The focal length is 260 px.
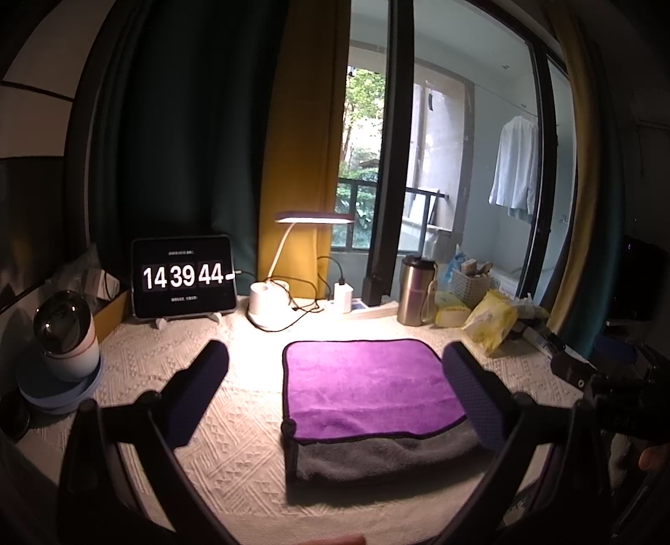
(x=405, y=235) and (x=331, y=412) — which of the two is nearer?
(x=331, y=412)

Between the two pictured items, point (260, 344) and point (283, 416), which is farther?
point (260, 344)

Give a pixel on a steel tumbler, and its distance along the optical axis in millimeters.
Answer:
(415, 291), 573 millimeters

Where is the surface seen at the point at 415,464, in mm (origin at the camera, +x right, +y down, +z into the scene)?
(95, 222, 223)

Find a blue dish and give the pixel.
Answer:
[50,391]

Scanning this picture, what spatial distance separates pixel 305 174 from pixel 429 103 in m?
2.386

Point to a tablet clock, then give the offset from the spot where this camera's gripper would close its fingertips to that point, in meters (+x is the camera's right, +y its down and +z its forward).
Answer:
(182, 277), offset (-0.336, -0.021, 0.377)

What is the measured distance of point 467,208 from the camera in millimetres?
2258

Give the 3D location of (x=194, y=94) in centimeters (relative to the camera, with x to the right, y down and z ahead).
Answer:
(-32.1, -41.3, 42.9)

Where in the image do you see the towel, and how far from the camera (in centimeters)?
[369,386], 38.9 centimeters

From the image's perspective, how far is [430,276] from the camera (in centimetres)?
55.7

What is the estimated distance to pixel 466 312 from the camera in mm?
588

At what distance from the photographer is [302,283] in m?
0.630

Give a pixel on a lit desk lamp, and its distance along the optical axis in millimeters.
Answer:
(268, 302), 561 millimeters

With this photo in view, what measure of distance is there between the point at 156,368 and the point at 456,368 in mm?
447

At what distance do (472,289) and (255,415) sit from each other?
2.022 ft

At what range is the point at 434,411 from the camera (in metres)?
0.330

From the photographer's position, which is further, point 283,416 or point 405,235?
point 405,235

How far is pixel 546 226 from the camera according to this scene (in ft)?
2.956

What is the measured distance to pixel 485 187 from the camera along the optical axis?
2170 millimetres

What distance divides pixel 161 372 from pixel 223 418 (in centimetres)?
14.8

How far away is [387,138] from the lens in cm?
69.2
